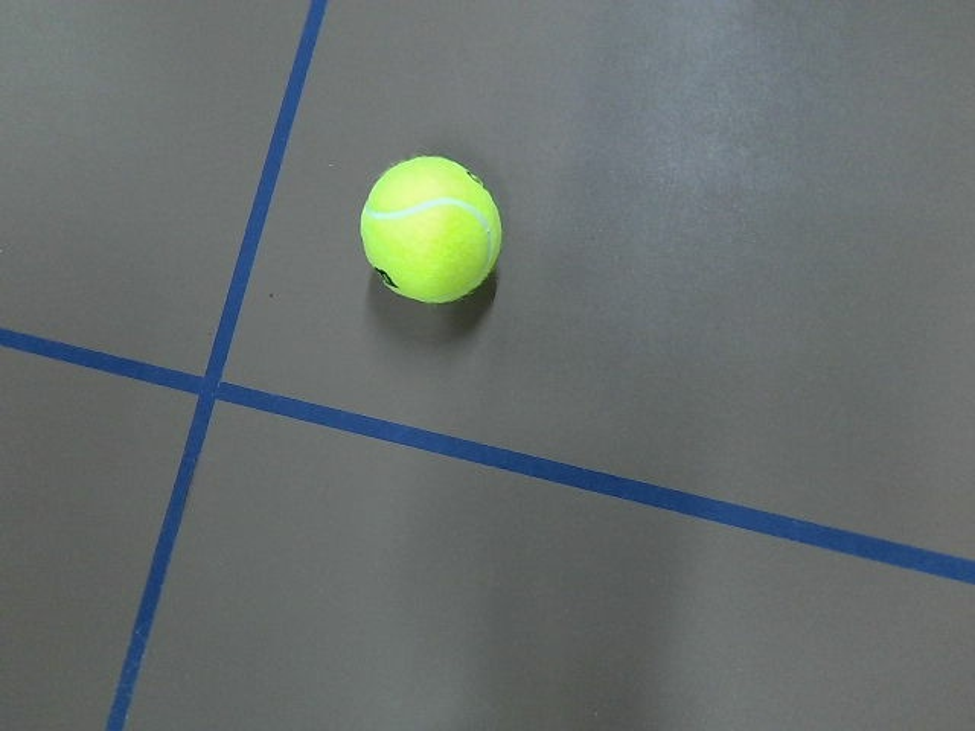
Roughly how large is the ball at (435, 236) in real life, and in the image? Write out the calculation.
Physical size ≈ 6.7 cm
Endpoints: (388, 170), (473, 289)
Apparent size = √((473 - 388)² + (289 - 170)²) = 146 px
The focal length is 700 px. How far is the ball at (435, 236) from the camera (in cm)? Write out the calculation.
Distance from the camera = focal length · physical size / apparent size = 700 · 6.7 / 146 = 32.1 cm
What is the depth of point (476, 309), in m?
0.369
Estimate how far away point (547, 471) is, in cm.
35.2
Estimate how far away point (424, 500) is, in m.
0.361
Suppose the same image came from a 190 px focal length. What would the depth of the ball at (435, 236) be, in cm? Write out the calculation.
Distance from the camera = focal length · physical size / apparent size = 190 · 6.7 / 146 = 8.7 cm
